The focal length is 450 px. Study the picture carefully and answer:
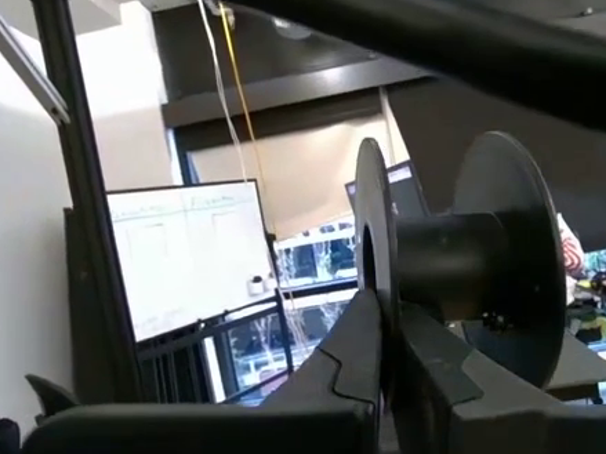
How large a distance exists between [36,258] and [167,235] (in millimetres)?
792

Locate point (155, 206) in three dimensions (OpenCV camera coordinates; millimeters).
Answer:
(-883, -124, 2768)

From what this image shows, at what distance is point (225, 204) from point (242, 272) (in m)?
0.48

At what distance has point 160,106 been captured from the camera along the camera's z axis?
11.308ft

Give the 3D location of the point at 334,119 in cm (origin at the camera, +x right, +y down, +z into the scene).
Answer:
(24.6, -80.7, 334.8)

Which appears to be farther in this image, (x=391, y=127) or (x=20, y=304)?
(x=391, y=127)

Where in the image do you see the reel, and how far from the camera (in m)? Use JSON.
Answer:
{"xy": [463, 273], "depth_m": 0.122}

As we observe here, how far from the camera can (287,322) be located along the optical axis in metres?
3.40

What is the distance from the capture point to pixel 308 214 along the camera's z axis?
133.72 inches

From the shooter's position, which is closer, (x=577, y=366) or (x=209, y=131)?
(x=577, y=366)

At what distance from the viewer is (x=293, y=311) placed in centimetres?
342.3

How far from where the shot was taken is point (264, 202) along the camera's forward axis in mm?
3436

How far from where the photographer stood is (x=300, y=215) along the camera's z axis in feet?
11.17

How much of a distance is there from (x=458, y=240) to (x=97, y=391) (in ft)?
10.37

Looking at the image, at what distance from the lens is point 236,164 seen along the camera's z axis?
11.342 feet

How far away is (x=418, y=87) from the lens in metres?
3.15

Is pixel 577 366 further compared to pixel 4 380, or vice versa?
pixel 4 380

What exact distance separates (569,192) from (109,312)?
3165 mm
